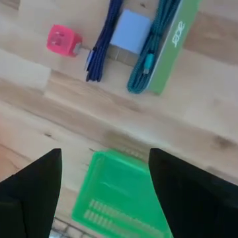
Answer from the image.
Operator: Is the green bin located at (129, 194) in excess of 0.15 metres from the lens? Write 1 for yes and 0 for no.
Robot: 1
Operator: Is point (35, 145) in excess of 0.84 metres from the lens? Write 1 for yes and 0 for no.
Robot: 0
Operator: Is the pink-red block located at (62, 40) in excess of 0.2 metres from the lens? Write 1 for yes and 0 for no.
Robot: 1
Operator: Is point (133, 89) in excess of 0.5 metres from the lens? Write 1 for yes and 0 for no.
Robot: 0
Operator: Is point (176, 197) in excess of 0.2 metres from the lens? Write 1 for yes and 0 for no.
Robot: 0
